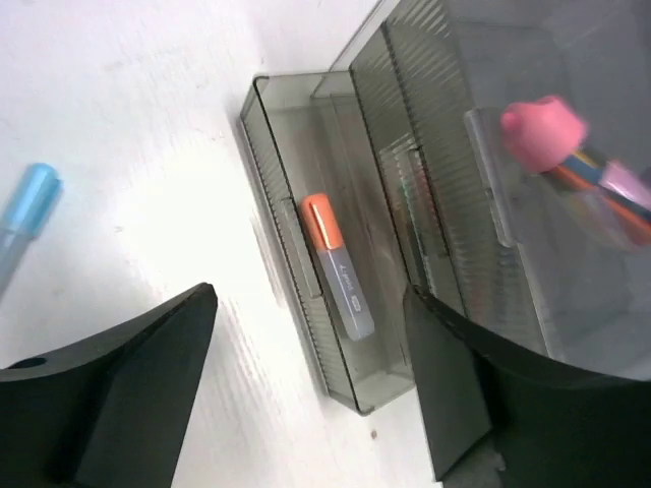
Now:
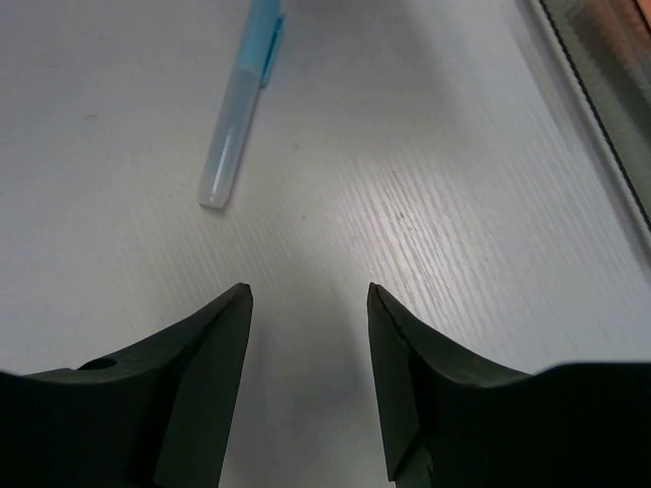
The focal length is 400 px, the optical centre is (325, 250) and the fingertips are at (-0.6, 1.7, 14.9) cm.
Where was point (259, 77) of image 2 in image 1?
[27, 234]
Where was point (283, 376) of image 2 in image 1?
out of view
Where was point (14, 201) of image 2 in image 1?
out of view
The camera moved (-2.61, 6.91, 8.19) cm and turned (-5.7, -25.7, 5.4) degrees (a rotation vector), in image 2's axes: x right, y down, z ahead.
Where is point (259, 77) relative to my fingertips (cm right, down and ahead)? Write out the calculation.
Match in image 1: (27, 234)
Lens distortion: small
Without the rotation = (27, 234) rotated by (5.7, 25.7, -5.4) degrees = (245, 216)
Parallax in y = 216 − 77 = 139 px
Pixels from centre = 216 − 250 = -34 px
Depth = (focal length × move down − pixels from centre × move ahead) / parallax = (400 × 6.91 − (-34) × 8.19) / 139 = (2764 − (-278.46)) / 139 = 3042.46 / 139 = 21.9 cm
Right of the camera = (x − centre x) × depth / focal length = (259 − 325) × 21.9 / 400 = -3.6 cm
Down from the camera = (y − centre y) × depth / focal length = (77 − 250) × 21.9 / 400 = -9.5 cm
From the fingertips = (right, down, depth) − fingertips = (-3.6, -9.5, 21.9) − (-0.6, 1.7, 14.9) = (-3.0, -11.2, 7.0) cm
Between the fingers? no
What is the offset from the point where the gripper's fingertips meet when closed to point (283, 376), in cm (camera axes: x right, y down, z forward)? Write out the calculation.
Match in image 1: out of view, so can't triangulate
Estimated depth ≈ 21.6 cm
Right of the camera = (x − centre x) × depth / focal length = (283 − 325) × 21.6 / 400 = -2.3 cm
Down from the camera = (y − centre y) × depth / focal length = (376 − 250) × 21.6 / 400 = 6.8 cm
From the fingertips = (right, down, depth) − fingertips = (-2.3, 6.8, 21.6) − (-0.6, 1.7, 14.9) = (-1.7, 5.1, 6.7) cm
Between the fingers? no
